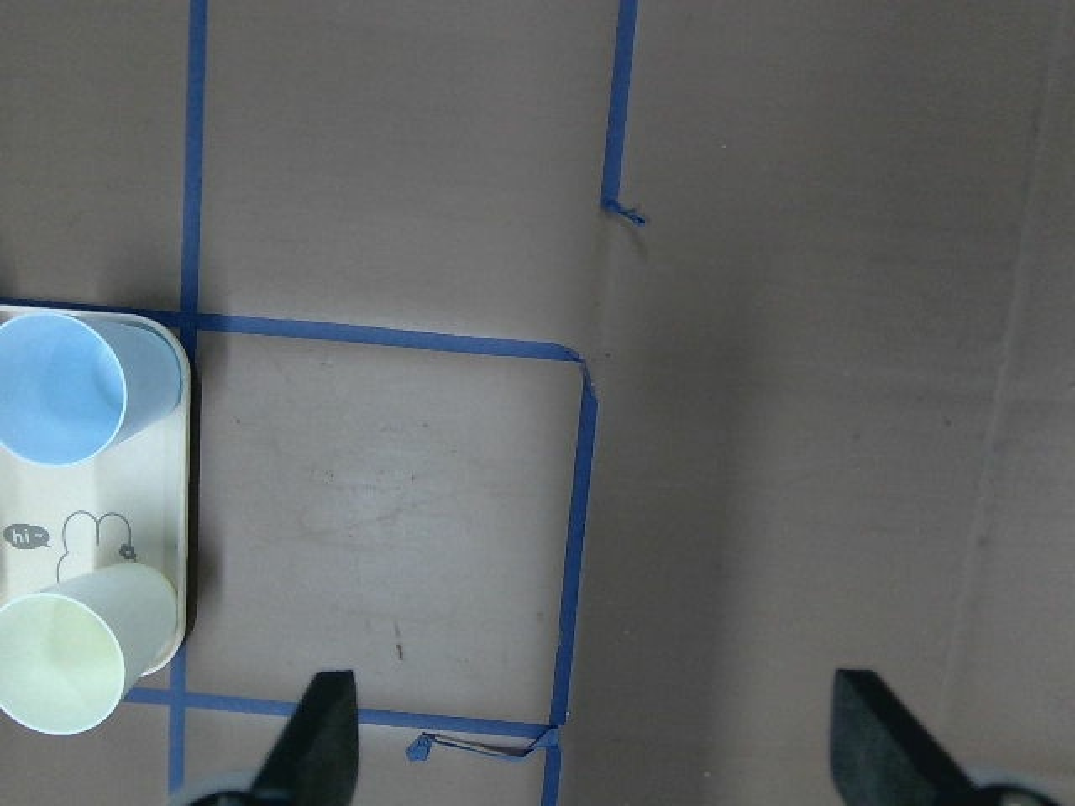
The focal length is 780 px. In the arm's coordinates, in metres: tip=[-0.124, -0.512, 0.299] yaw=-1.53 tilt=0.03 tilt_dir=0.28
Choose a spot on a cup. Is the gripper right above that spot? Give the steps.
Cup: at (79, 638)
Going straight down, the gripper lands at: (570, 458)
Offset right in the image ≈ -0.296 m
Offset up in the image ≈ -0.101 m
Image right, in the arm's axes = (cos(yaw), sin(yaw)) = (cos(-1.53), sin(-1.53)) = (0.041, -0.999)
Image up, in the arm's axes = (-sin(yaw), cos(yaw)) = (0.999, 0.041)
Move = offset right × image right + offset up × image up = -0.296 × (0.041, -0.999) + (-0.101) × (0.999, 0.041) = (-0.113, 0.292) m
Goal = tip + move = (-0.124, -0.512) + (-0.113, 0.292) = (-0.237, -0.220) m
Length of the move = √((-0.113)² + 0.292²) = 0.313 m
Lined up (within 0.02 m)? 0.313 ≥ 0.02, so no
